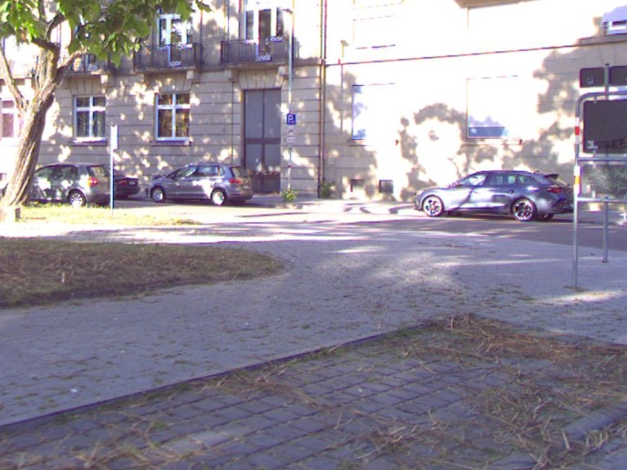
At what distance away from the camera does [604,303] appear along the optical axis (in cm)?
919

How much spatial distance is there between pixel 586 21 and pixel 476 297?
22.5m

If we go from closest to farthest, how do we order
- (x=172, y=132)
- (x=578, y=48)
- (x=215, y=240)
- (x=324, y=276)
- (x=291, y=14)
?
(x=324, y=276), (x=215, y=240), (x=578, y=48), (x=291, y=14), (x=172, y=132)

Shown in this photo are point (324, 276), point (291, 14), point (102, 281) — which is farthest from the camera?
point (291, 14)

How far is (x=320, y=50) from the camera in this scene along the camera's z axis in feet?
110

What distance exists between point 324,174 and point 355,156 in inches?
58.0

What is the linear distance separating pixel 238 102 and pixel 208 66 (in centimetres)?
214

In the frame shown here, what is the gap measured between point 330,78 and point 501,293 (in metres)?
25.2

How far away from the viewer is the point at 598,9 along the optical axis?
94.4ft

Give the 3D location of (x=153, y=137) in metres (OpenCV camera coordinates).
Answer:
(-7.33, -4.26, 36.61)

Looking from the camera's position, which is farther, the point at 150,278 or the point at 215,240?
the point at 215,240

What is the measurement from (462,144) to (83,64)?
1798 cm

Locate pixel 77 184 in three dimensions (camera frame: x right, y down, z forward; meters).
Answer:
(-7.65, -1.52, 25.57)

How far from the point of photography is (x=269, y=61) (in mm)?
34070

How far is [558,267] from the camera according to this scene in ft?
36.8

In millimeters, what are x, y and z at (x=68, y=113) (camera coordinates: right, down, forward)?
(-11908, -5662, 38087)

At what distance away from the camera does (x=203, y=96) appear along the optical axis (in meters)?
35.7

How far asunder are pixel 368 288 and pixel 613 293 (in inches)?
106

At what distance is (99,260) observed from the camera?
9088mm

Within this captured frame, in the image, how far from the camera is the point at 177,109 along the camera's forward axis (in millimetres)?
37071

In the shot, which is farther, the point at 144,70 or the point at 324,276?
the point at 144,70

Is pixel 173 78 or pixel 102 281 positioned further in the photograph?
pixel 173 78

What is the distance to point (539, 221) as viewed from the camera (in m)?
22.0
